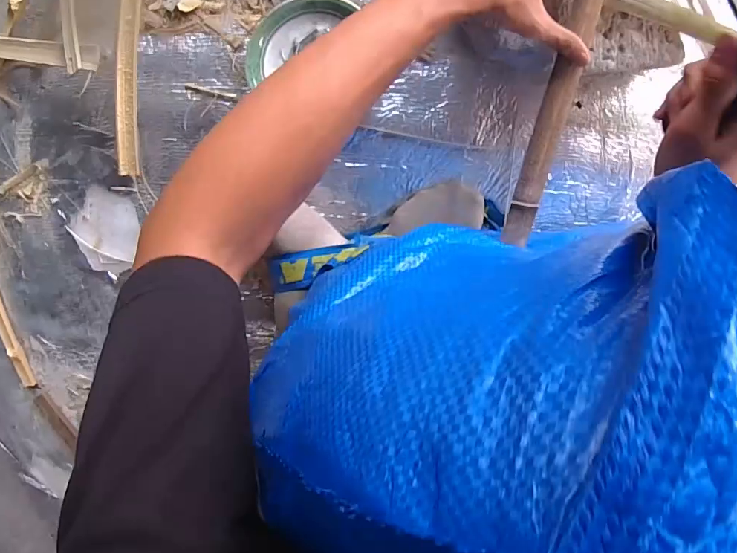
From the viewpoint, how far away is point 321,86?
0.821ft

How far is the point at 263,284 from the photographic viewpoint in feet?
1.625

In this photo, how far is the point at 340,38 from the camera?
25.9cm

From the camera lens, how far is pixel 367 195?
469mm

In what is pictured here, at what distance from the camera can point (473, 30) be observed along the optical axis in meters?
0.379

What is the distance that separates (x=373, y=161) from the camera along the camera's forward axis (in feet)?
1.491

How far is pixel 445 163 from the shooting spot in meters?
0.458

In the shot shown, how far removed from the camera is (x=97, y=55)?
14.30 inches
